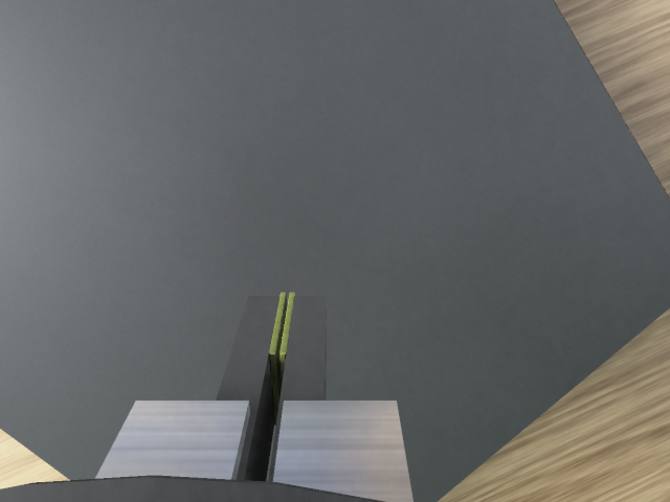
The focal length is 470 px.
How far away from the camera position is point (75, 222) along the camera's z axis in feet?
0.45

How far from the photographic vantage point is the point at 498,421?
0.574 feet

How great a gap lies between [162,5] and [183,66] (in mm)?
16

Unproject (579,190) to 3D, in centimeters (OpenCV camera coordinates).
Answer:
(8.3, -2.0, 15.8)

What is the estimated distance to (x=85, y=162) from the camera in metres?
0.13

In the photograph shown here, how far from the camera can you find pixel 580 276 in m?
0.17

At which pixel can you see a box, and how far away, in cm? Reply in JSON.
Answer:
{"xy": [314, 184], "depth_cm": 14.4}

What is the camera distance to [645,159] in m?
0.16

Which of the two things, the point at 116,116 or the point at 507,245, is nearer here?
the point at 116,116

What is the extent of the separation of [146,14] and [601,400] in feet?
0.82

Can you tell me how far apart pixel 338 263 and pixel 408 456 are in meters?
0.08

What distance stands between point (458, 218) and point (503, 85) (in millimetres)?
43

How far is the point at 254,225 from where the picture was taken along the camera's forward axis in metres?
0.14

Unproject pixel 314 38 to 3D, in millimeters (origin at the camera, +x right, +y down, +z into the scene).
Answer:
(-6, -61, 134)

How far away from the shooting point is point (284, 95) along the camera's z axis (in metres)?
0.14

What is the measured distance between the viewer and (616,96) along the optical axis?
7.61 inches

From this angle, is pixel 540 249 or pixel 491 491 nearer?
pixel 540 249

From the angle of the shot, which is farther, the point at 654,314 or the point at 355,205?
the point at 654,314
